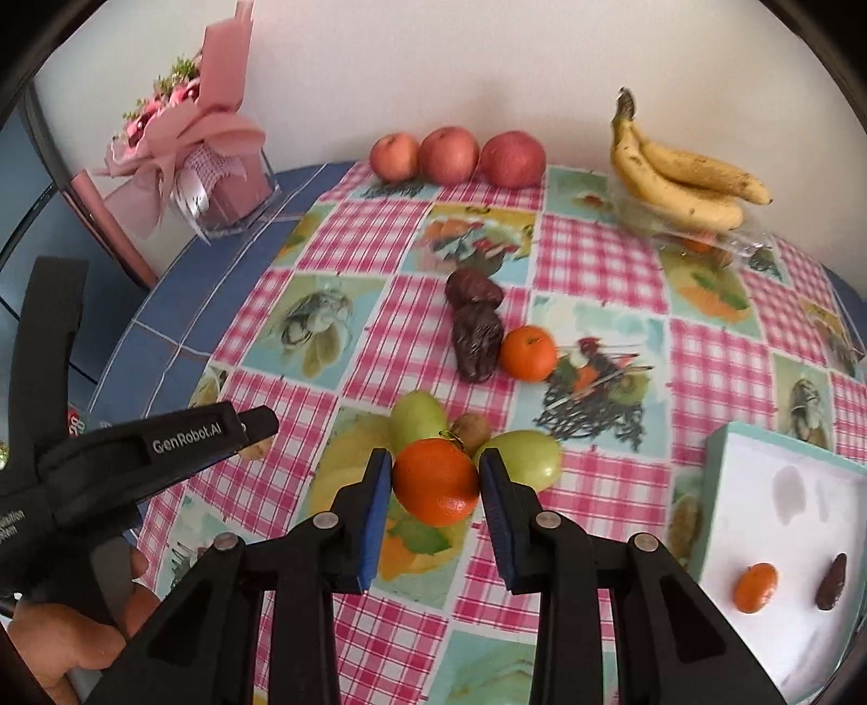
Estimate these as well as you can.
What are the coordinates, in inches, of the dark wrinkled date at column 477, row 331 in a camera-centered frame with axes x right, y down, z forward?
[1.2, -1.1, 8.7]
